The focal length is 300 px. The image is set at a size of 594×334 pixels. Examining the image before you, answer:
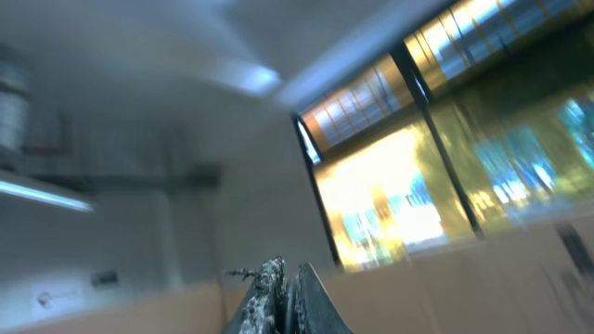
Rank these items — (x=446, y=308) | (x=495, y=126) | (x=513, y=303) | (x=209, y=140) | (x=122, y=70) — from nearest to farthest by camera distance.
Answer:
1. (x=513, y=303)
2. (x=446, y=308)
3. (x=495, y=126)
4. (x=122, y=70)
5. (x=209, y=140)

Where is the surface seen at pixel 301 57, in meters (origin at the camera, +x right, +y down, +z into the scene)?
(0.059, -0.988, 2.742)

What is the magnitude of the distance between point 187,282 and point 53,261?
4.852ft

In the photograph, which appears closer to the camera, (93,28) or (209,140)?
(93,28)

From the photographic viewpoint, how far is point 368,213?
2953 millimetres

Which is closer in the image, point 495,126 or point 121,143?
point 495,126

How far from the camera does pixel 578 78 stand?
6.546 ft

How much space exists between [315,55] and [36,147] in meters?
2.782

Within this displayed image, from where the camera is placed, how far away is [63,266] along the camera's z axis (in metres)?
3.076

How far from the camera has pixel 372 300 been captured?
63.7cm

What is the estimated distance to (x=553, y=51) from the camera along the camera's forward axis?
205.8 centimetres

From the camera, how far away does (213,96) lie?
309.6cm

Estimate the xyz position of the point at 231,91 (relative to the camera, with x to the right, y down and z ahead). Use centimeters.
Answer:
(-64.6, -75.8, 308.3)

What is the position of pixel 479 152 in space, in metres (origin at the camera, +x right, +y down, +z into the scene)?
(1.464, -0.101, 2.372)

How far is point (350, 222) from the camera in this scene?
10.098ft

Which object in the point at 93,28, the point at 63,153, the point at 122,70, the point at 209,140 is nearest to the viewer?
the point at 93,28

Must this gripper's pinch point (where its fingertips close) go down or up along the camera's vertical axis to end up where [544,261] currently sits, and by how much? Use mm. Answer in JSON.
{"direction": "down", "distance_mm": 104}

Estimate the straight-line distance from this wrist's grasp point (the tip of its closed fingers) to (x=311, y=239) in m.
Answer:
3.240

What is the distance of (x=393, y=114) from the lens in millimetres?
2814

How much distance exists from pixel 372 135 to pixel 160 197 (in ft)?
9.185

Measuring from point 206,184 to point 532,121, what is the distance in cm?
385.9

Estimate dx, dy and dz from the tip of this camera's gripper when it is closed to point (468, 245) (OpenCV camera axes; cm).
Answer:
(29.4, 10.1, 41.1)

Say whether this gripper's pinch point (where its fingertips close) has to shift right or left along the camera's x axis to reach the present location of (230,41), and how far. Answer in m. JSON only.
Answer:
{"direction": "left", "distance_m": 0.532}

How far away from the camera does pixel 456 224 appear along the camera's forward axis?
243.3 cm

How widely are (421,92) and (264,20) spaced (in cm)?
144.9

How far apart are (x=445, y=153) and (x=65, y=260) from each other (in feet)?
12.648

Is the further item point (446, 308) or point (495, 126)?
point (495, 126)
